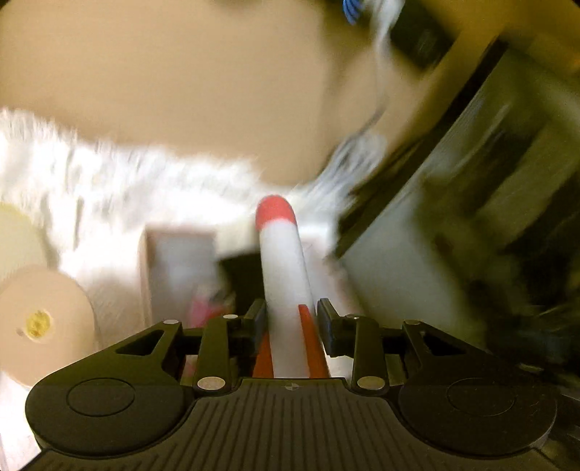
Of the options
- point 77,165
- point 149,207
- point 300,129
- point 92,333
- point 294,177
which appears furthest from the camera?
point 294,177

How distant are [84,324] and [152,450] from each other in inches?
4.25

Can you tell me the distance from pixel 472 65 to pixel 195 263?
39.1 centimetres

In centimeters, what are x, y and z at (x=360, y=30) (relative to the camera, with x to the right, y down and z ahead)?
(6.7, -19.8, 19.4)

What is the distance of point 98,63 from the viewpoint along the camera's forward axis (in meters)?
0.14

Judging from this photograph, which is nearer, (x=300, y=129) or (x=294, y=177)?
(x=300, y=129)

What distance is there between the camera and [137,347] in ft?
0.24

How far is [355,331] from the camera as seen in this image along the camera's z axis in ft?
0.33

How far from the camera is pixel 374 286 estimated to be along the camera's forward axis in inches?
12.89

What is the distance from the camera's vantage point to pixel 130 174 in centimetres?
21.1

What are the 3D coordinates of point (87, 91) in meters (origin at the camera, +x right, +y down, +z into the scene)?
(-0.170, -0.124, 0.152)

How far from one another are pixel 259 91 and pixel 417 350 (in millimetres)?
236

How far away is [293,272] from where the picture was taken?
14.7 centimetres

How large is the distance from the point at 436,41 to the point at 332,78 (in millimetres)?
126

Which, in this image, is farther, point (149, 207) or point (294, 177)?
point (294, 177)

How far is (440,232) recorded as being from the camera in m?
0.30

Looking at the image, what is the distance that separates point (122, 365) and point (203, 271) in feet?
0.59

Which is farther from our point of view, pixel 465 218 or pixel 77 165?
pixel 465 218

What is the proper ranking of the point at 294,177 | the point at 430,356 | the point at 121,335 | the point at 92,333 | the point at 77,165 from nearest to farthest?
1. the point at 430,356
2. the point at 92,333
3. the point at 77,165
4. the point at 121,335
5. the point at 294,177

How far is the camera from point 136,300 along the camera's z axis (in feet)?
0.73

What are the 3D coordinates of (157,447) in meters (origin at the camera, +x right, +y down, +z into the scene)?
(-0.026, 0.041, 0.036)

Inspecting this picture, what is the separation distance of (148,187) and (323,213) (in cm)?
19.3

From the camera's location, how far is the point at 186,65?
179 millimetres
